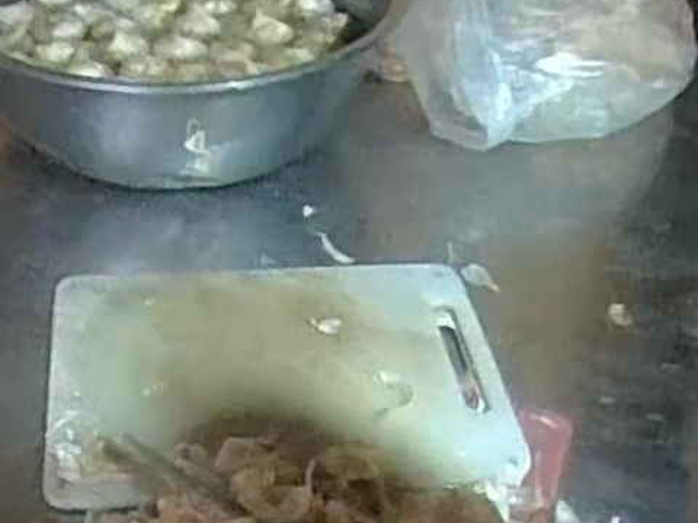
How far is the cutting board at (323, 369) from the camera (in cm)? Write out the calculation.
Edges: (44, 415), (508, 393)
Actual span ≈ 36.2 cm
Span in the image = √((508 − 44)² + (415 − 393)²) = 465 px
Focal length ≈ 1010 px
Distance from the camera = focal length × actual span / span in the image = 1010 × 36.2 / 465 = 78.6 cm
